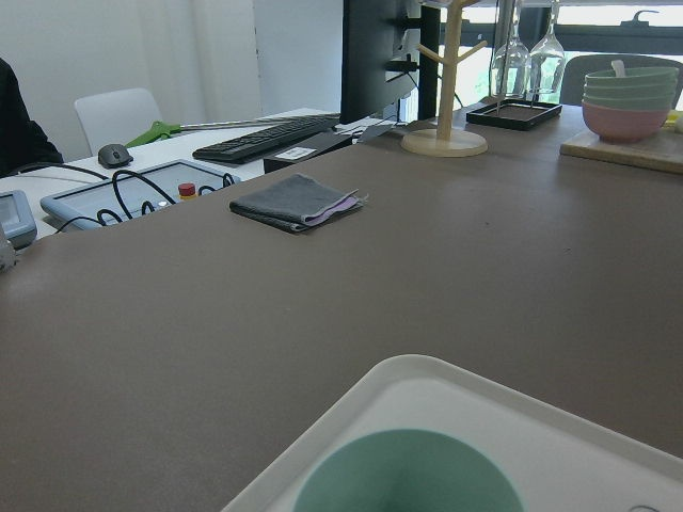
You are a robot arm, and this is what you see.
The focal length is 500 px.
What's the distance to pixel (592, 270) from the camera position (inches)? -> 18.3
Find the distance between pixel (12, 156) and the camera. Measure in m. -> 1.317
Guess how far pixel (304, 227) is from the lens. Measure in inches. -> 21.9
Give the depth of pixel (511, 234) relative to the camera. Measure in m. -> 0.541
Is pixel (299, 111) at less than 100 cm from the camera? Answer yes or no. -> no
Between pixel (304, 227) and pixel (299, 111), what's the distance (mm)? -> 1110
